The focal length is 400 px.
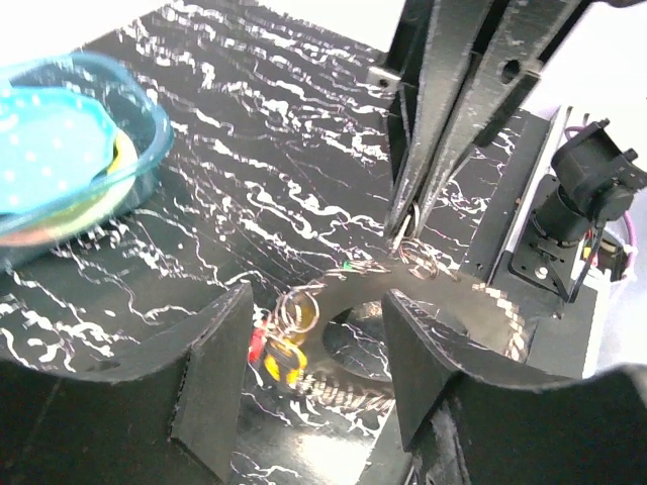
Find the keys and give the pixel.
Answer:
(274, 354)

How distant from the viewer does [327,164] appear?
0.552 metres

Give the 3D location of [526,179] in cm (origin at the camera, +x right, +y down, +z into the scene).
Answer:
(30.0, -10.0, 58.4)

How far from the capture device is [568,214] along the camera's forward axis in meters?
0.465

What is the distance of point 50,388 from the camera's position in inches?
1.64

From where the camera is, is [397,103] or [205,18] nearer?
[397,103]

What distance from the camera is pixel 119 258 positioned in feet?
1.436

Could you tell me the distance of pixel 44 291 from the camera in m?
0.407

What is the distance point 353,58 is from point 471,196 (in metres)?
0.353

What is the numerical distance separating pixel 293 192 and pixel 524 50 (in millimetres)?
386

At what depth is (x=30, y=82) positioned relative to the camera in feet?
1.622

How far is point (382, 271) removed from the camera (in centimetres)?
18.6

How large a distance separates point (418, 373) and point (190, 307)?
35.6cm

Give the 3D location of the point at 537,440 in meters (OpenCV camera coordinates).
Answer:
(0.028, 0.026, 0.052)

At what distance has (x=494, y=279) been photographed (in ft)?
1.549

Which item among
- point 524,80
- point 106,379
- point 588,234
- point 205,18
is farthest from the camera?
point 205,18

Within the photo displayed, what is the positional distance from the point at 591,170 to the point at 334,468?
390 mm

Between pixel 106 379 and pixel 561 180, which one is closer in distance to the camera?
pixel 106 379
